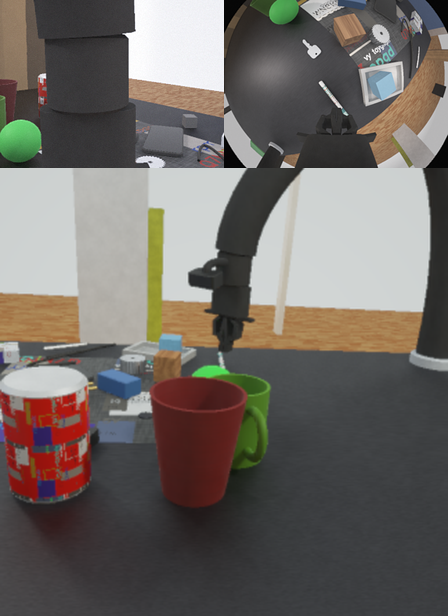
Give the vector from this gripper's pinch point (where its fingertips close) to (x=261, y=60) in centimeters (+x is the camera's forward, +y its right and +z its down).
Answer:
(-0.9, -20.7, -11.9)

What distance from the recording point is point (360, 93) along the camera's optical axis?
155mm

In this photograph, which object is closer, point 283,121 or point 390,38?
point 390,38

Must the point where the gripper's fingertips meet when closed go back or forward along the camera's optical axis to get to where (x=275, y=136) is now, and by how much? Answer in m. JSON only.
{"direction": "forward", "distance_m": 0.053}

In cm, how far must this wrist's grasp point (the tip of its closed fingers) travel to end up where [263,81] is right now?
20.9

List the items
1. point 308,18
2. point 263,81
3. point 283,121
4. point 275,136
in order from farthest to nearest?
point 275,136, point 283,121, point 263,81, point 308,18

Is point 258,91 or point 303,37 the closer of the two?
point 303,37

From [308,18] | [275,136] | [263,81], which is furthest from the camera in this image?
[275,136]

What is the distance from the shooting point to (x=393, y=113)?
0.951 meters

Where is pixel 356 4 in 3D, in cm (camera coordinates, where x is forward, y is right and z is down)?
(9.6, 4.4, -17.1)

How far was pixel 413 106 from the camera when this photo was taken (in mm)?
955

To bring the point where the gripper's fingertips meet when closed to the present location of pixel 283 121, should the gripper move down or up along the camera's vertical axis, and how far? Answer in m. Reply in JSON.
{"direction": "down", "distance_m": 0.055}

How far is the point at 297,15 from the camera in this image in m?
0.112

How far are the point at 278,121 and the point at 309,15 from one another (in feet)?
1.001

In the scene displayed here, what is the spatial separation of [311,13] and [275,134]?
40.9 centimetres

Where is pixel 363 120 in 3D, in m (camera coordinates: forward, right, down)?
(0.172, 0.070, 0.094)

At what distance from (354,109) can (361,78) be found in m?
0.072

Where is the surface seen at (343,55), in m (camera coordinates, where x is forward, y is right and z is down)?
(0.138, 0.015, -0.054)

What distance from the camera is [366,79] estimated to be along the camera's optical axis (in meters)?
0.145

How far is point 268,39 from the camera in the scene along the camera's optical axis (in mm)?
120

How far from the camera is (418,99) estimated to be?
3.062 feet

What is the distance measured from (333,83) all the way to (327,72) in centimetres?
2.5

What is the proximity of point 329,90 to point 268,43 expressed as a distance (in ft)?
0.674

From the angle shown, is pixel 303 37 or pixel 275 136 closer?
pixel 303 37

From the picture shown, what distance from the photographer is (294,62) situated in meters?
0.138

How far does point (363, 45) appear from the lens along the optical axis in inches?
5.23

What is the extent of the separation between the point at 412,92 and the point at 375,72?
153.1 cm
